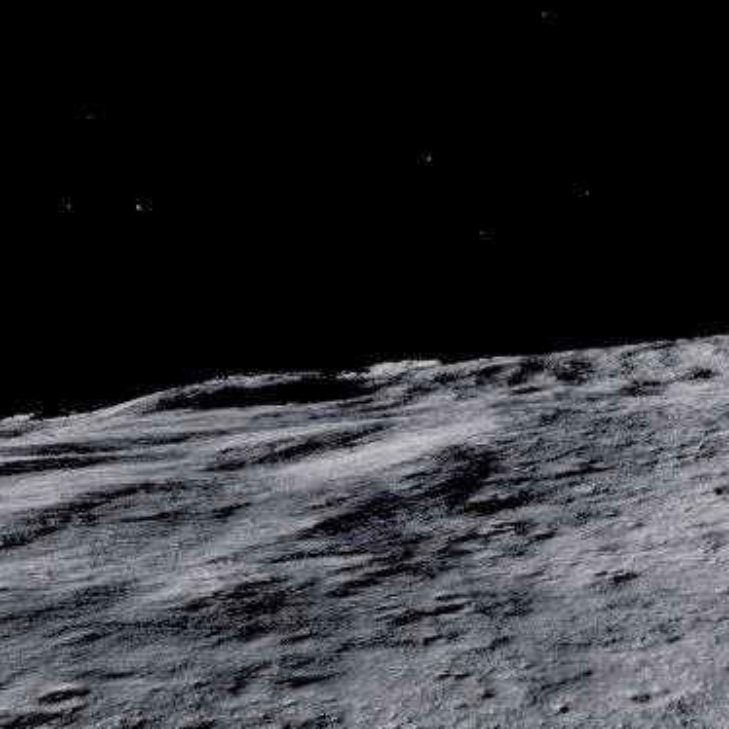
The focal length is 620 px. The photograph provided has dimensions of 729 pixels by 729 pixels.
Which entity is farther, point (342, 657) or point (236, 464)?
point (236, 464)

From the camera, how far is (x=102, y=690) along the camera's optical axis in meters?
10.00

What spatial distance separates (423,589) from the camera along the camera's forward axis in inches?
628

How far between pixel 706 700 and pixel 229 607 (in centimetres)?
956

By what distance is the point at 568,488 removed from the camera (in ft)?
88.7

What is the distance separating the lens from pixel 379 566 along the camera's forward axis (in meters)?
18.3

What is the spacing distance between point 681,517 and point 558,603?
9478 mm

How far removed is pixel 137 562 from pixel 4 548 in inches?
224

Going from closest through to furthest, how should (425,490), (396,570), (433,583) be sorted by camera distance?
(433,583) → (396,570) → (425,490)

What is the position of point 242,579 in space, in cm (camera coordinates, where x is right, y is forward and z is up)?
(-341, 1679, -602)

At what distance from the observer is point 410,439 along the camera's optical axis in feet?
151

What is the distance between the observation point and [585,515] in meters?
23.0

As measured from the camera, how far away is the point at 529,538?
20658mm

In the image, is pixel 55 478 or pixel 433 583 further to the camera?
pixel 55 478

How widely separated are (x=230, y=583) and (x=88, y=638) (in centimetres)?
457

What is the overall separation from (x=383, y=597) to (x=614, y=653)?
5448 millimetres

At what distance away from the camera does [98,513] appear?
86.4 feet

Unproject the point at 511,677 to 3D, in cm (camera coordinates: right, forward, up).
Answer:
(244, 1082, -539)

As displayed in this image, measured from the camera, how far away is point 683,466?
2906cm

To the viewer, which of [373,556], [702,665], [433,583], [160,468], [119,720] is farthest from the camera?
[160,468]

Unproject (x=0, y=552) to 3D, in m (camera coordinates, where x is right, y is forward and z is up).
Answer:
(-12.38, 19.99, -6.51)

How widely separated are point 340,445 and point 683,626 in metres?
36.5

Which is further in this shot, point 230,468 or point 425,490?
point 230,468
